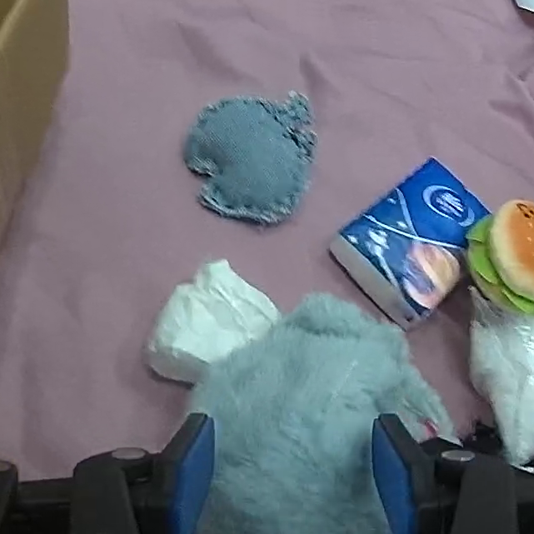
[request] Sorting the burger toy and the blue tissue pack by pixel x in ascending order, which comes first, the burger toy or the blue tissue pack?
[reply] The blue tissue pack.
[request] A list sorted from nearest to farthest from the camera puts the blue tissue pack before the fluffy grey-blue plush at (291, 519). Is that order wrong or correct?
[reply] Wrong.
[request] If the robot pushed the blue tissue pack sideways toward the fluffy grey-blue plush, would it push to the left or right, as seen by the camera?
[reply] Left.
[request] Trimming the image from the top edge downward, which of the blue tissue pack or the fluffy grey-blue plush stays visible longer?
[reply] The fluffy grey-blue plush.
[request] If an outpainting tool extended the scene outward past the fluffy grey-blue plush, away from the burger toy, which border would grow, left or right?
[reply] Left.
[request] If your eyes travel up the frame, which of the blue tissue pack or the fluffy grey-blue plush is the final one they meet?
[reply] The blue tissue pack.
